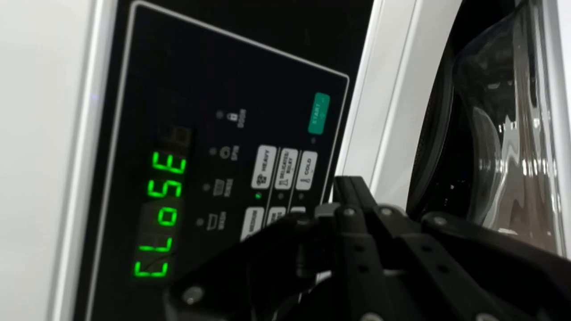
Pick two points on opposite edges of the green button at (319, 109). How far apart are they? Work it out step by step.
Actual span ≈ 2.4 cm
Edge pixels: (314, 134), (323, 94)
Span in the image = √((323 - 314)² + (134 - 94)²) = 41 px
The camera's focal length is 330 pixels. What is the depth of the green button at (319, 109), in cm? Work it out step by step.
Depth = focal length × actual span / span in the image = 330 × 2.4 / 41 = 19.3 cm
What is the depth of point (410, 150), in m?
0.27
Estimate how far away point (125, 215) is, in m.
0.14
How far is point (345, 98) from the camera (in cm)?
19.9
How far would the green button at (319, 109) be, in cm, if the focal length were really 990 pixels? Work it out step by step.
Depth = focal length × actual span / span in the image = 990 × 2.4 / 41 = 58.0 cm
